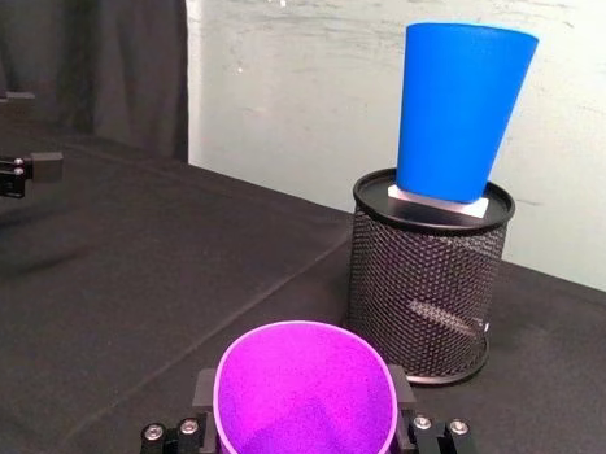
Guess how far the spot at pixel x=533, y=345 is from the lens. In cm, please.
33.1 cm.
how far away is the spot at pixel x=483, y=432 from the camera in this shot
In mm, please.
260 mm.
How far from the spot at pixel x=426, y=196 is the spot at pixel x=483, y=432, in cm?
12.1 cm.
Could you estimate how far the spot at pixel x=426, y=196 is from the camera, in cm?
26.5 cm.
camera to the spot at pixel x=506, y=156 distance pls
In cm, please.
70.0 cm.
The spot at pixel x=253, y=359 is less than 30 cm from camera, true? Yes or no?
Yes.
